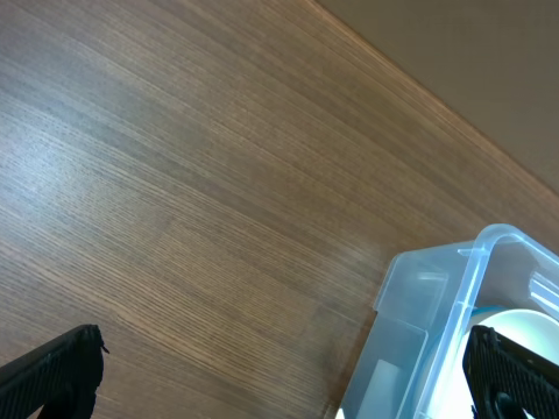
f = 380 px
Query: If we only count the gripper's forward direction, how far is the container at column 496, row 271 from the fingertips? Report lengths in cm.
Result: Roughly 20.9 cm
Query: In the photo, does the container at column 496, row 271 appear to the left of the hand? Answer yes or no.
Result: No
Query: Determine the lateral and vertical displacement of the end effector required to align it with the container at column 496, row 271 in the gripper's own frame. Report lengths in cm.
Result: Right by 18.9 cm; down by 12.6 cm
